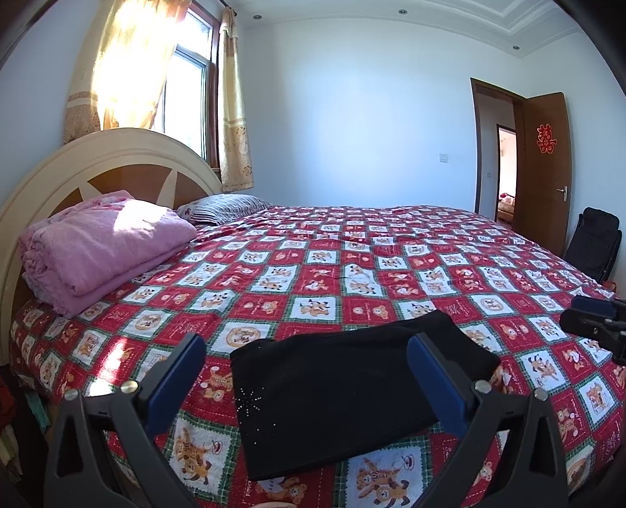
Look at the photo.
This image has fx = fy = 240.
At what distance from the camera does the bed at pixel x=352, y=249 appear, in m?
0.718
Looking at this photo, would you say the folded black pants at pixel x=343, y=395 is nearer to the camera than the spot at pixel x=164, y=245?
Yes.
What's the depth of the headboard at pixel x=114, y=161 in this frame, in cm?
73.2
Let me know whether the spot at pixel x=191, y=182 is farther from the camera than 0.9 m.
Yes.
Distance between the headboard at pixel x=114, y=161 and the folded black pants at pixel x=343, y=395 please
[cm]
116.8
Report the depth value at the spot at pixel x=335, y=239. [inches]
31.0
